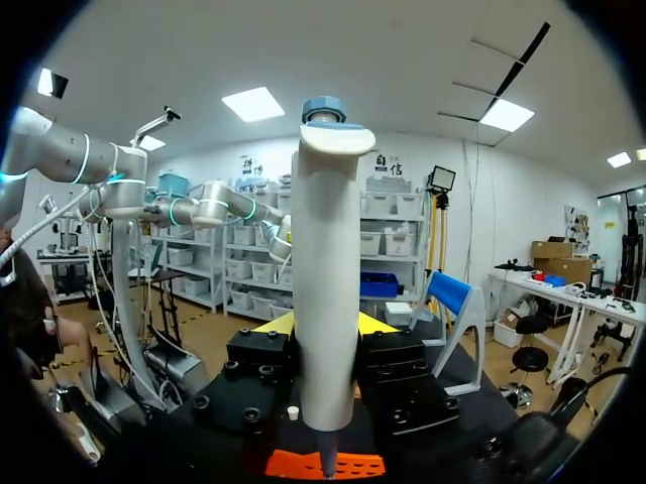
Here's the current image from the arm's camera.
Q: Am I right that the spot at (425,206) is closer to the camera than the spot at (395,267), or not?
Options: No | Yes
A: Yes
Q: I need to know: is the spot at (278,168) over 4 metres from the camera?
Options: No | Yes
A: No
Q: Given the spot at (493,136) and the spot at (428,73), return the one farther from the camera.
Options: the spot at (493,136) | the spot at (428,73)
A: the spot at (493,136)
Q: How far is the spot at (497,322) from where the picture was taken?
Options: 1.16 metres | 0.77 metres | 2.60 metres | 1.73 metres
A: 1.73 metres
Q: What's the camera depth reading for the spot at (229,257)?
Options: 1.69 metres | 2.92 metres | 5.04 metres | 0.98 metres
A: 2.92 metres
